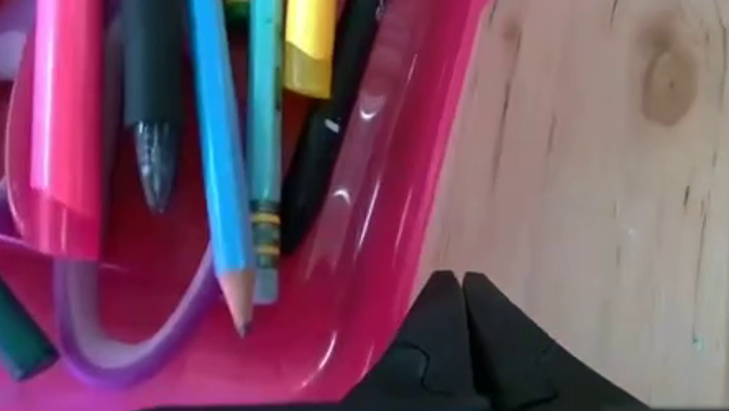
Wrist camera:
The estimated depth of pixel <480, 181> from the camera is 5.4 in.
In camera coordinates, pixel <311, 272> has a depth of 5.0 in.
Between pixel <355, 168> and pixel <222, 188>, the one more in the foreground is pixel <222, 188>.
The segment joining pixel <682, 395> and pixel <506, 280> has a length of 2.2 in.
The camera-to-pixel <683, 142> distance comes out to 5.8 in.
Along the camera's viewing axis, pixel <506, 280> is 5.2 in out.
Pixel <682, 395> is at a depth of 5.1 in.
